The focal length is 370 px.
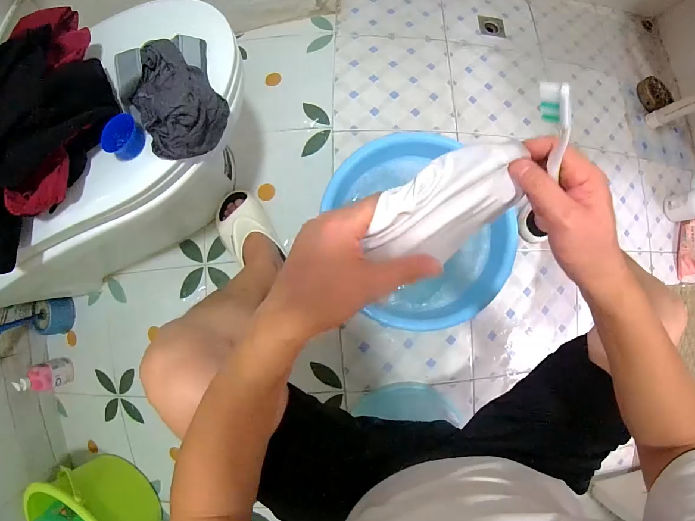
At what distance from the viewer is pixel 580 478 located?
375mm

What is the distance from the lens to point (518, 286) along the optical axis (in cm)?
80.4

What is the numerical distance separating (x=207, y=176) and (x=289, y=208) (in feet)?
0.651

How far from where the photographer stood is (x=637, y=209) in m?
0.804

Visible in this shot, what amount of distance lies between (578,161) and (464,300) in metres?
0.504

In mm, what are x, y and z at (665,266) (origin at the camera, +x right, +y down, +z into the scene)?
(939, -13, 792)

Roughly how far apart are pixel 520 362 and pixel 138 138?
0.869 meters

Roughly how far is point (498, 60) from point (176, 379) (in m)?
1.027

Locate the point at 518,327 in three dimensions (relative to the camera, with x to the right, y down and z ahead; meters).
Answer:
(0.401, 0.155, 0.786)

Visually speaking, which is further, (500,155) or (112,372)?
(112,372)

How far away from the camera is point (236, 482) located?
9.92 inches

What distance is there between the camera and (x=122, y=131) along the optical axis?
0.358m

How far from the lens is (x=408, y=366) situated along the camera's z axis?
30.57 inches

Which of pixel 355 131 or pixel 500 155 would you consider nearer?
pixel 500 155

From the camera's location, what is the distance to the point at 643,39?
2.758 ft

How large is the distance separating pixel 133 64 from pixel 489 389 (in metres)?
0.906

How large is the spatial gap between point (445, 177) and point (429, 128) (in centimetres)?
62.3

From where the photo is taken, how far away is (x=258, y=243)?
0.719 metres

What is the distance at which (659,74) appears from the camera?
0.859 metres

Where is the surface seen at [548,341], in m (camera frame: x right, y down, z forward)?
(0.485, 0.191, 0.776)
